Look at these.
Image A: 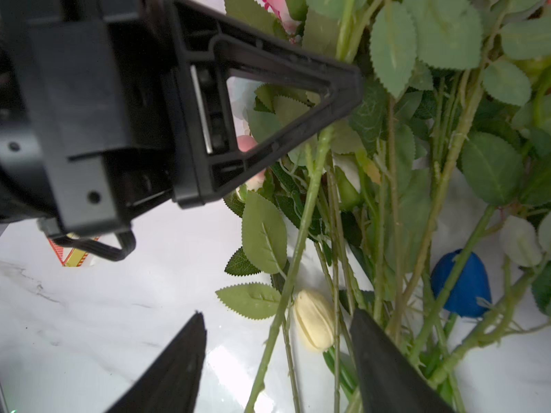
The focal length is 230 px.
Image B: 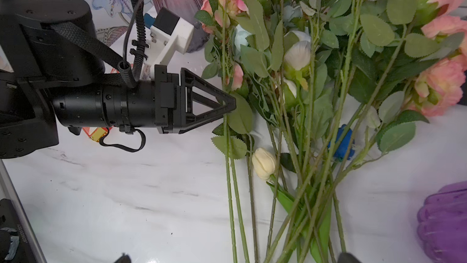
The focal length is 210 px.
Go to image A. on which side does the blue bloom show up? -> right
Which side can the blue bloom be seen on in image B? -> right
